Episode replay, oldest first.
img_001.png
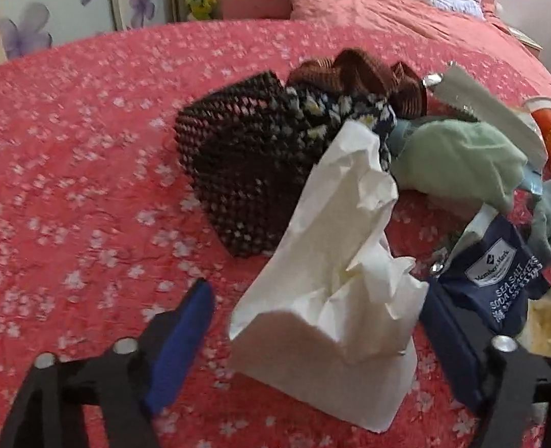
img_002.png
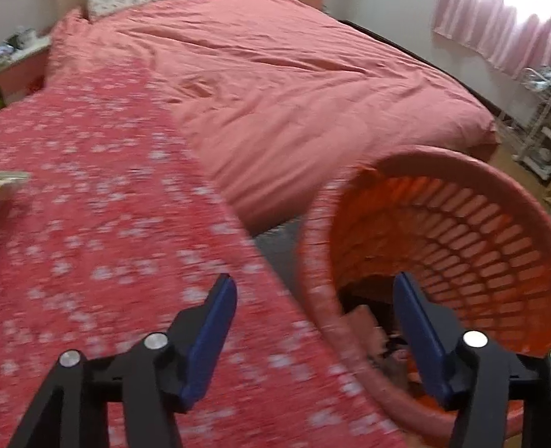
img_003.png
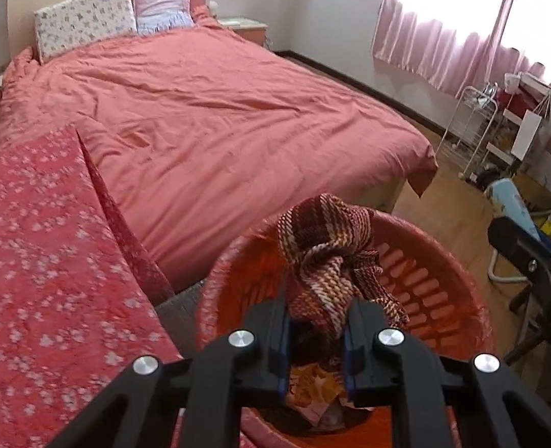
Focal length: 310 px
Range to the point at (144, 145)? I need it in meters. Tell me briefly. The point at (144, 145) is at a depth of 0.779 m.
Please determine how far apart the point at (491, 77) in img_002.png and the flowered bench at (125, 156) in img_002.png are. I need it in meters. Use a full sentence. Going straight from the point at (491, 77) in img_002.png to the flowered bench at (125, 156) in img_002.png covers 2.391 m.
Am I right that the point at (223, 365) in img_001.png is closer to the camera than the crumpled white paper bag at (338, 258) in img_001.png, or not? No
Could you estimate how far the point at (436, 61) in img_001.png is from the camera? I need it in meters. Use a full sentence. From where the picture was taken, the point at (436, 61) in img_001.png is about 0.308 m away.
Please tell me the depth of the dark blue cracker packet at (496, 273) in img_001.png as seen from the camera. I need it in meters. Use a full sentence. The dark blue cracker packet at (496, 273) in img_001.png lies at roughly 0.119 m from the camera.
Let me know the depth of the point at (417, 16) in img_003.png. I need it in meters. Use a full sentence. Measured from the camera, the point at (417, 16) in img_003.png is 1.685 m away.
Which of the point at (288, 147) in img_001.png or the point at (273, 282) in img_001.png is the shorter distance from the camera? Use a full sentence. Out of the point at (288, 147) in img_001.png and the point at (273, 282) in img_001.png, closest to the camera is the point at (273, 282) in img_001.png.
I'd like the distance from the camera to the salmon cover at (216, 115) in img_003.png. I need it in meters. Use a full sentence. From the lens, the salmon cover at (216, 115) in img_003.png is about 0.933 m away.
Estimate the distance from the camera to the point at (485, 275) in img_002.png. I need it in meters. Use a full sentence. The camera is separated from the point at (485, 275) in img_002.png by 0.318 m.
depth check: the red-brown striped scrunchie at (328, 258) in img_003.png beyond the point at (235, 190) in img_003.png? No
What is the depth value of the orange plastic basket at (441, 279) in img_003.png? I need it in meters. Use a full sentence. The distance from the camera to the orange plastic basket at (441, 279) in img_003.png is 0.305 m.
